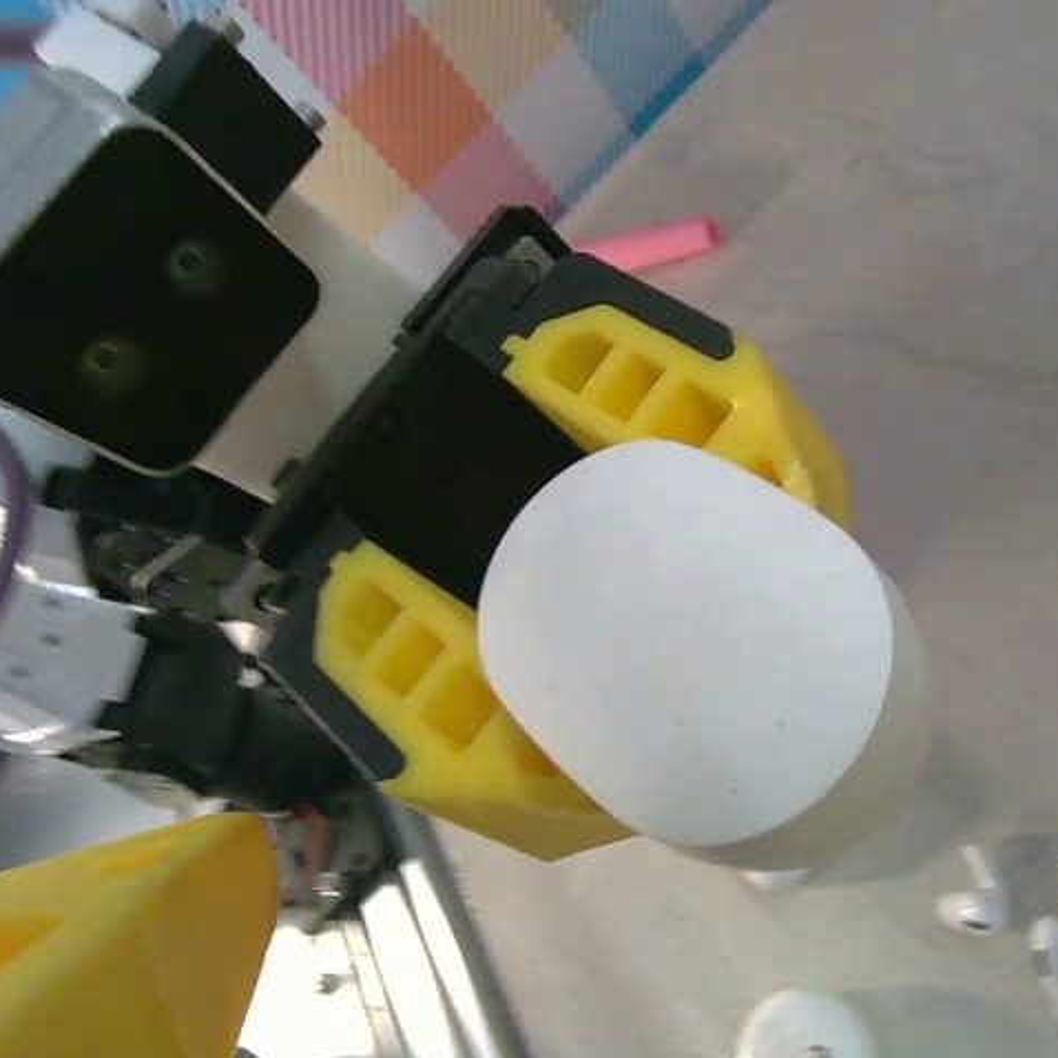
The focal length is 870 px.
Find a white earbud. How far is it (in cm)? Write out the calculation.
Location: (979, 913)
Endpoints: (964, 931), (995, 865)
Size in pixels = √((995 - 964)² + (931 - 865)²) = 73 px
Actual size ≈ 2.6 cm
Depth = focal length · actual size / size in pixels = 870 · 2.6 / 73 = 31.0 cm
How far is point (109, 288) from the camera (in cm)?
11.2
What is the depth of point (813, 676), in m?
0.086
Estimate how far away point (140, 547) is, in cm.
25.5
